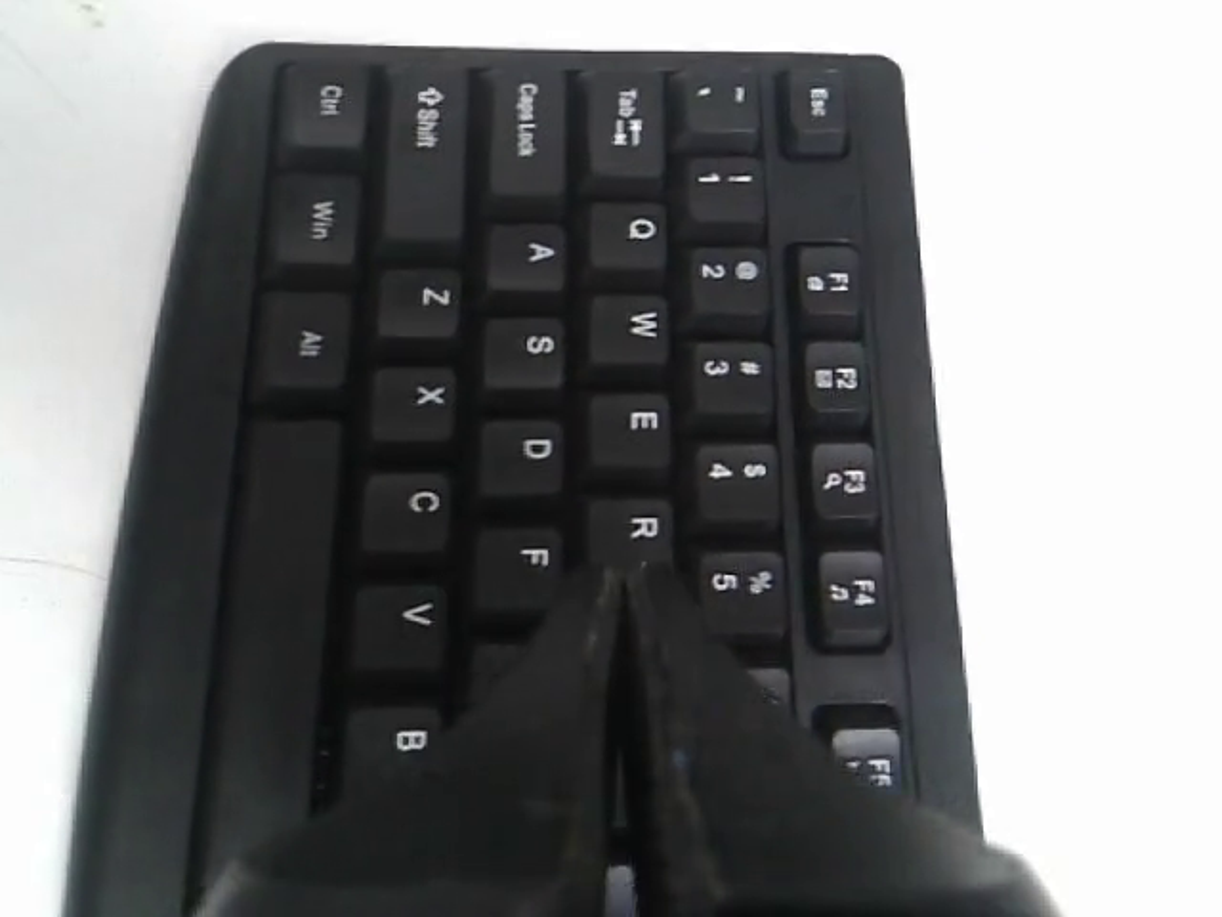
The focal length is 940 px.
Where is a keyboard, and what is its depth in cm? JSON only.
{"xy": [440, 170], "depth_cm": 17.3}
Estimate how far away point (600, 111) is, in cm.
17.9
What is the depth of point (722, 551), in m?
0.16
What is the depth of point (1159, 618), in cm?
17.8
